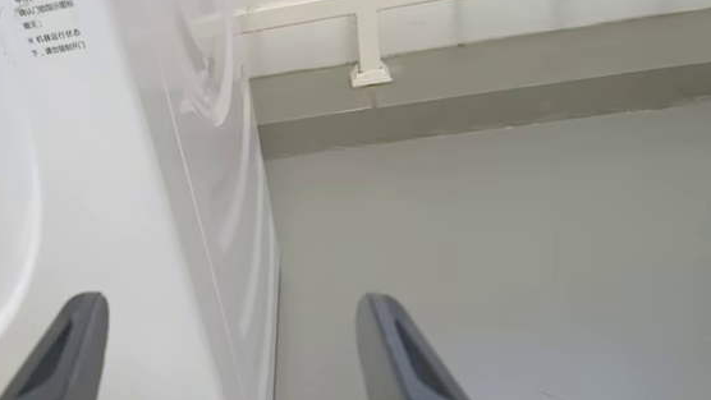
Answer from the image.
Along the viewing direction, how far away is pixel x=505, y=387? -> 67.5 centimeters
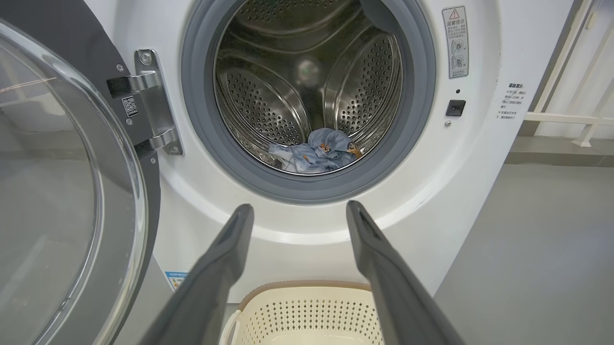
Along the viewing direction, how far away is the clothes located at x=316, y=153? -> 48.5 centimeters
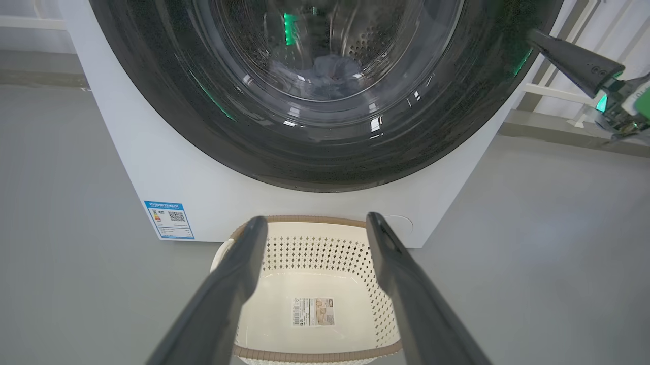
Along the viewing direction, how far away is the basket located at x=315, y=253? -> 49.9 centimeters
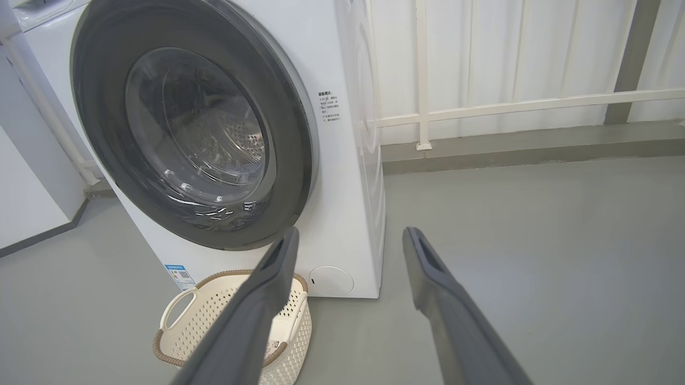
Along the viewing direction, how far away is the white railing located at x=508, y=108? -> 113.8 centimeters
